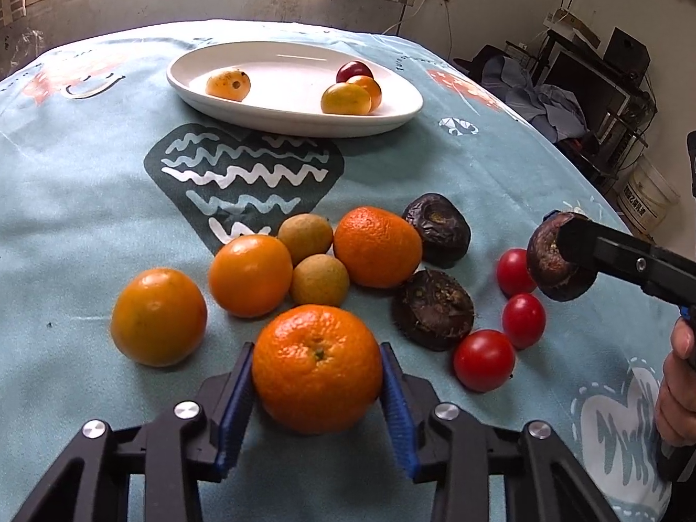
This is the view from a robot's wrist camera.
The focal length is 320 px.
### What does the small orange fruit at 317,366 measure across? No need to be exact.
About 43 mm, judging by the image.

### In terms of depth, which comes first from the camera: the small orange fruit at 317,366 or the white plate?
That's the small orange fruit.

